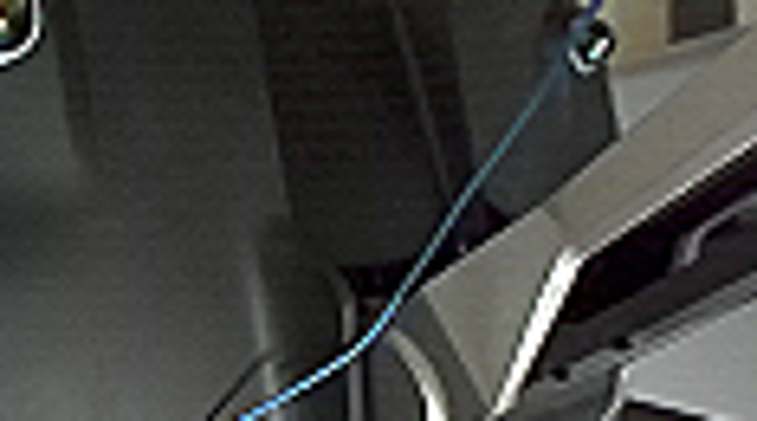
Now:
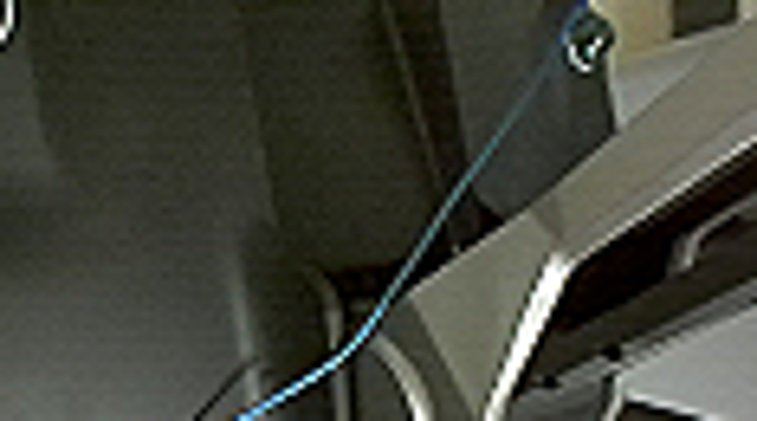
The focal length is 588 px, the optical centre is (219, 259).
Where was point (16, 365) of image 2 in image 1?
[43, 358]
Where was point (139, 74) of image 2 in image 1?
[160, 77]
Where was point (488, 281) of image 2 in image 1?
[500, 277]
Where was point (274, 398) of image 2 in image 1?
[290, 391]
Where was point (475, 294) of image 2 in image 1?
[487, 289]
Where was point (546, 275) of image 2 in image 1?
[559, 266]
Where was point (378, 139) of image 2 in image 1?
[387, 141]
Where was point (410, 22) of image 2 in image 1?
[421, 27]
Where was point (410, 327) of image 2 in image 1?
[424, 320]
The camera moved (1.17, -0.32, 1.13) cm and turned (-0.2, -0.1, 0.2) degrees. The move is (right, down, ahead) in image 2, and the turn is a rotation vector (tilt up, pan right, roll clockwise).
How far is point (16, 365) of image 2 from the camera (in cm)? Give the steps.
Match in image 1: (43, 358)
Lens distortion: small
Corrected for the turn = (43, 358) rotated by (0.2, 0.1, -0.2) degrees = (45, 356)
Parallax in x = 45 − 16 = 29 px
Pixels from centre = 45 − 219 = -174 px
Depth = (focal length × move right − pixels from centre × move ahead) ÷ parallax = (588 × 1.17 − (-174) × 1.13) ÷ 29 = (687.96 − (-196.62)) ÷ 29 = 884.58 ÷ 29 = 30.5 cm
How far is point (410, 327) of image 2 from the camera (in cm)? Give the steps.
Match in image 1: (424, 320)
Lens distortion: small
Corrected for the turn = (424, 320) rotated by (0.2, 0.1, -0.2) degrees = (425, 317)
Parallax in x = 425 − 410 = 15 px
Pixels from centre = 425 − 219 = 206 px
Depth = (focal length × move right − pixels from centre × move ahead) ÷ parallax = (588 × 1.17 − 206 × 1.13) ÷ 15 = (687.96 − 232.78) ÷ 15 = 455.18 ÷ 15 = 30.3 cm
